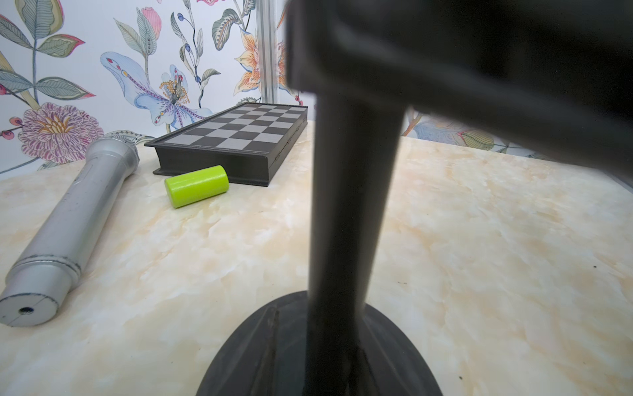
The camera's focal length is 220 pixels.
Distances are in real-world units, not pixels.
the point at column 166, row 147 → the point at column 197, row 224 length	12.1 cm
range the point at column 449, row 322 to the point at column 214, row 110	59.5 cm
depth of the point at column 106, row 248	18.2 cm
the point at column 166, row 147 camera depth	27.0 cm
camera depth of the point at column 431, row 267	18.4 cm
